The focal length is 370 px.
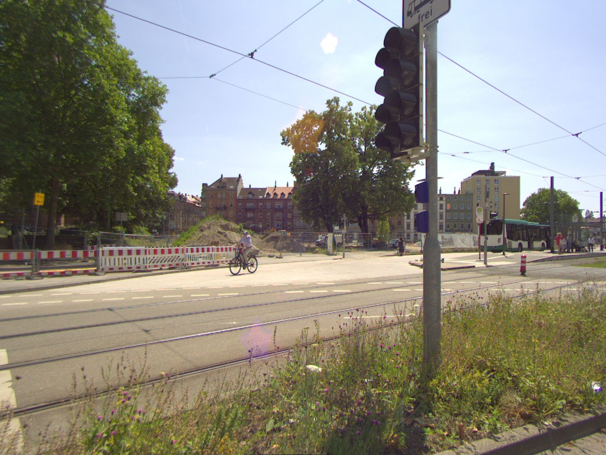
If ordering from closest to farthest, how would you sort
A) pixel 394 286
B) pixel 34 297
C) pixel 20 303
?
pixel 20 303
pixel 34 297
pixel 394 286

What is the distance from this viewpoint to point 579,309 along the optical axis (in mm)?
6293

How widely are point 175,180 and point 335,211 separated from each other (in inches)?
839

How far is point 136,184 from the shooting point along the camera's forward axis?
100 feet

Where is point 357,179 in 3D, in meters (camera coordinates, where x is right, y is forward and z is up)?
(7.86, 54.00, 6.68)

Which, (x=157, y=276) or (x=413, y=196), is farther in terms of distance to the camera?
(x=157, y=276)

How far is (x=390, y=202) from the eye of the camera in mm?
52925

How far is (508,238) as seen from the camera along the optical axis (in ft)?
116

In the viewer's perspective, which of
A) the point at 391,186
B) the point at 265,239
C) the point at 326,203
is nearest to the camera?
the point at 265,239

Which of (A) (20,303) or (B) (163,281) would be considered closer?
(A) (20,303)

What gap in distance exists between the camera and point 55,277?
13189mm

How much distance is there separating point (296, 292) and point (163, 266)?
1235 cm

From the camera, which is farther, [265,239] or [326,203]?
[326,203]

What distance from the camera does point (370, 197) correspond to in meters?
50.4

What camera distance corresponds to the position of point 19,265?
19.2 metres

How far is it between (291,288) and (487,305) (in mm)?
5515

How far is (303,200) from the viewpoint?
54.1 metres

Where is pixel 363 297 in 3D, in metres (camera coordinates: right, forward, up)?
(1.48, 9.20, -1.64)

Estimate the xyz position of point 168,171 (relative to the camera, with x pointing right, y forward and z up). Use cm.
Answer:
(-1607, 4427, 646)

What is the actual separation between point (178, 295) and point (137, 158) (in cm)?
2280

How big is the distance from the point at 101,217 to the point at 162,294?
36.5m

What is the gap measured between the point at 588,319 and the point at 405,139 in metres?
4.52

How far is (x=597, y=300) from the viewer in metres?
6.52
